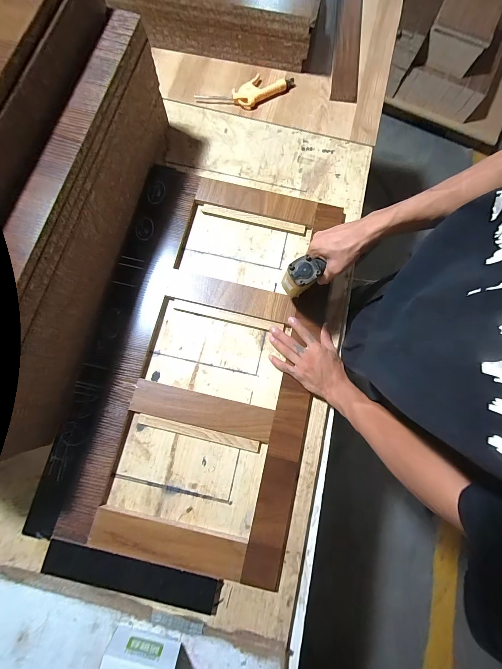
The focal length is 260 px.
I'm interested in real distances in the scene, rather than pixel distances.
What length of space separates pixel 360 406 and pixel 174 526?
1.272ft

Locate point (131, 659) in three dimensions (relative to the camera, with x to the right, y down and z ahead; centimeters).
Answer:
(-18.4, 49.8, 40.5)

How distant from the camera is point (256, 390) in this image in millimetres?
526

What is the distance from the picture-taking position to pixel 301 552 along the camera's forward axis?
47.7cm

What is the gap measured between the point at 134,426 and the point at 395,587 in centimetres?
167.1

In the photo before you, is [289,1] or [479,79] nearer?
[289,1]

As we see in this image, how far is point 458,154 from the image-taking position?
1.677 m

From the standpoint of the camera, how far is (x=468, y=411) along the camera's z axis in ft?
0.752

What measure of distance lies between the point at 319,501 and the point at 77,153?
0.726m

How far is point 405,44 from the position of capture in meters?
1.375

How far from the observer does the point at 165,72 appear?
0.731 meters

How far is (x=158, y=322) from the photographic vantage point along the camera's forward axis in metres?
0.544

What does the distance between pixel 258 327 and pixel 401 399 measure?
0.304m

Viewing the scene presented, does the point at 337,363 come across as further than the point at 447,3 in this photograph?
No

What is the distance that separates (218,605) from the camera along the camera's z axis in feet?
1.494

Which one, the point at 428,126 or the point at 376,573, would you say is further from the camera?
the point at 428,126

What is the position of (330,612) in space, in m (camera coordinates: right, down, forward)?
(0.380, 1.324, 1.256)

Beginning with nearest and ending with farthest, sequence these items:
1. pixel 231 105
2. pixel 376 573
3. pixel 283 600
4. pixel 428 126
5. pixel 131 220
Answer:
pixel 283 600
pixel 131 220
pixel 231 105
pixel 376 573
pixel 428 126

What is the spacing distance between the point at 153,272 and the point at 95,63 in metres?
0.338

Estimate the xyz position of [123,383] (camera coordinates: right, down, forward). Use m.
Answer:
(-0.246, 0.094, 0.510)

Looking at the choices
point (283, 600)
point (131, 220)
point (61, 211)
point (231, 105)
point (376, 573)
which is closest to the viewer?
point (61, 211)

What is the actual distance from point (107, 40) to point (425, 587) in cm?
225.1

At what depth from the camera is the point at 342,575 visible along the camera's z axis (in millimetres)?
1357
